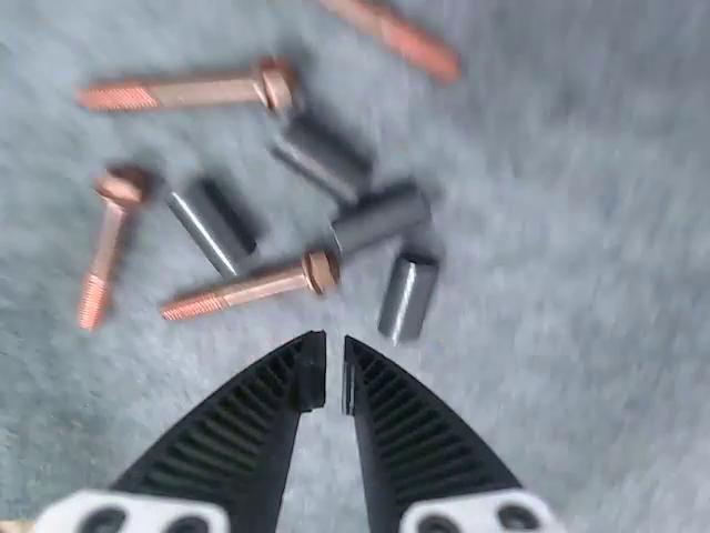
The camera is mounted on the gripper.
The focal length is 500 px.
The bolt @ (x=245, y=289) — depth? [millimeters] It's 196 mm away.
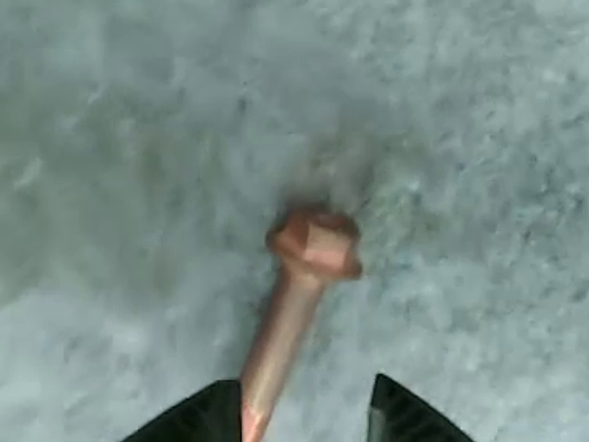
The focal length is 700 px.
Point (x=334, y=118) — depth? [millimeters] It's 145 mm away.
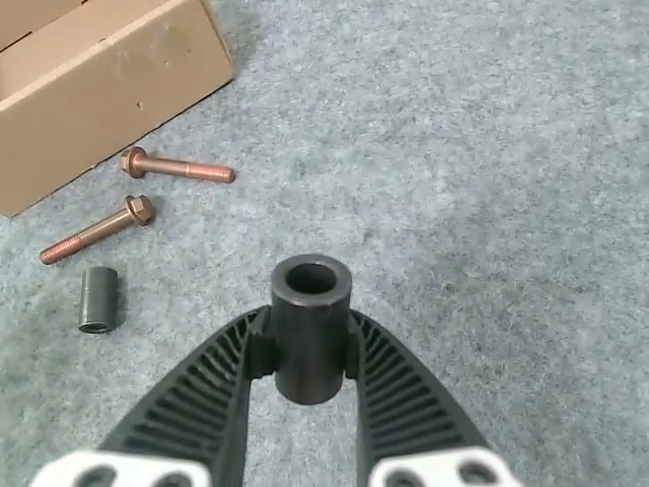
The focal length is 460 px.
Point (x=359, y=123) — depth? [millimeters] It's 293 mm away.
